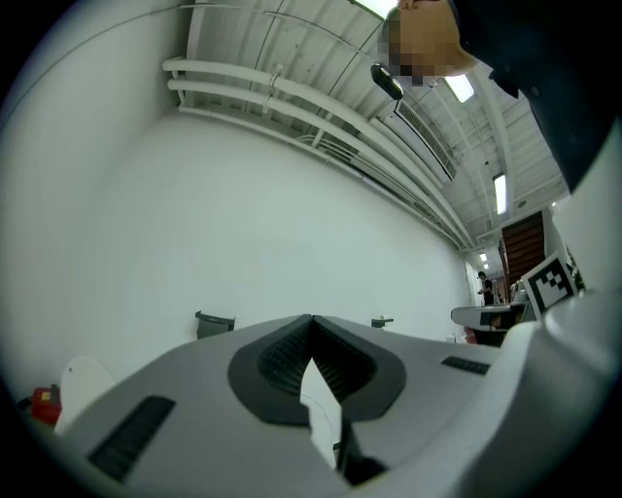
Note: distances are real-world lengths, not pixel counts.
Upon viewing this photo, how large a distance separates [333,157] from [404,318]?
178.4 cm

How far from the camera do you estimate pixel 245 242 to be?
0.789 metres

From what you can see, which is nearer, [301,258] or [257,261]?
[257,261]

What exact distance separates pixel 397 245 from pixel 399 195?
0.811m

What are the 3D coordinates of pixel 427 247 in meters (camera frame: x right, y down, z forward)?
(1.790, 0.013, 1.872)

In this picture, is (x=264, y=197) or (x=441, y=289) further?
(x=441, y=289)

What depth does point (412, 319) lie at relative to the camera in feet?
4.086

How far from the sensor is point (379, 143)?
1.074 meters

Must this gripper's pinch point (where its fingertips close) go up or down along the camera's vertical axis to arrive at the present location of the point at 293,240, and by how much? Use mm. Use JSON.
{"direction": "up", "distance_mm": 92}

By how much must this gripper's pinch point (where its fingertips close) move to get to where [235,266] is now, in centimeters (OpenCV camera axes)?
(-40.3, 5.0, 61.9)

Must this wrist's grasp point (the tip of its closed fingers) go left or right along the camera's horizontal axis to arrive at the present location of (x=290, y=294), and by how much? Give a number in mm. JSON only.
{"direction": "left", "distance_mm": 120}

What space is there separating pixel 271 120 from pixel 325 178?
35.91 inches

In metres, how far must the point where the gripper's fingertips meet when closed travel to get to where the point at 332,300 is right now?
0.879

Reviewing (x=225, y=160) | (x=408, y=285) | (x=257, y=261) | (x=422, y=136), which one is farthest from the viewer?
(x=408, y=285)

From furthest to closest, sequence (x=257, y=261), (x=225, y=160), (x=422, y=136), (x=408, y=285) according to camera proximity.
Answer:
(x=408, y=285) > (x=422, y=136) > (x=225, y=160) > (x=257, y=261)

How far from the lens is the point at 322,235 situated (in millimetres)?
1043

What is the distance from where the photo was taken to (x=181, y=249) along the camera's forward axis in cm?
61.9

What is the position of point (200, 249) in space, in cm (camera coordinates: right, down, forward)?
(-57.5, 1.5, 66.8)

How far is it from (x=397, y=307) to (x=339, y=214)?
1011 millimetres

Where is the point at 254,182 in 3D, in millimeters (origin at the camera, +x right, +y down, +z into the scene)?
(-384, -447, 930)

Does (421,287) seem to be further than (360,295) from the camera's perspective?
Yes

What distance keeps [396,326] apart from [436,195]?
5.545ft

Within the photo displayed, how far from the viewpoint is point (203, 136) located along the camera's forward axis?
33.22 inches

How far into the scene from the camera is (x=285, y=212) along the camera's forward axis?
0.966m

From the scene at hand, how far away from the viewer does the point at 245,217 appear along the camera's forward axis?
32.80 inches

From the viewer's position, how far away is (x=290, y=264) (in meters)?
0.871

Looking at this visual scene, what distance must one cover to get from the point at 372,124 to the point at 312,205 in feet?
3.010
